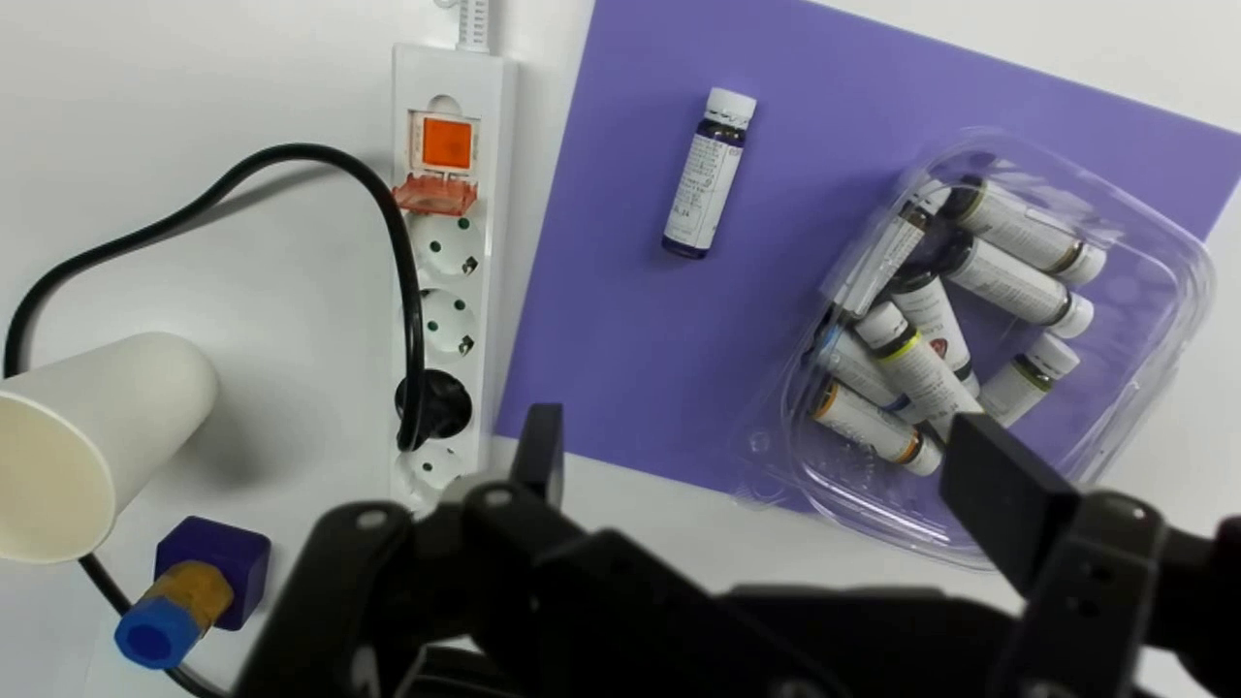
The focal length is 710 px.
the loose bottle distance from viewpoint ... 0.334 m
the loose bottle maximum length ... 0.077 m
the loose bottle width estimate ... 0.024 m
dist the white power strip at pixel (451, 262) to the loose bottle at pixel (707, 179) ... 0.130 m
